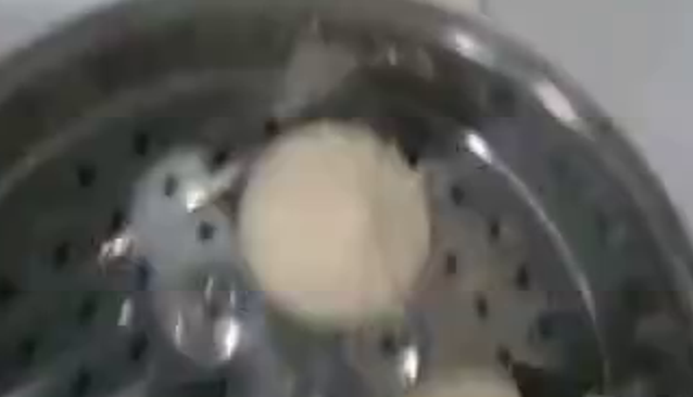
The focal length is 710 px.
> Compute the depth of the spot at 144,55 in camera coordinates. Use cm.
approx. 24.9 centimetres
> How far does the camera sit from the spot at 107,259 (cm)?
approx. 27.4 centimetres
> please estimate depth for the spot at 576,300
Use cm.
approx. 28.7 centimetres
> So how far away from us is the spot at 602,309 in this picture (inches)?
approx. 10.8 inches
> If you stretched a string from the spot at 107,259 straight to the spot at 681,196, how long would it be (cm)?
approx. 39.6 centimetres
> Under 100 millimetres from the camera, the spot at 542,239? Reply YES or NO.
NO
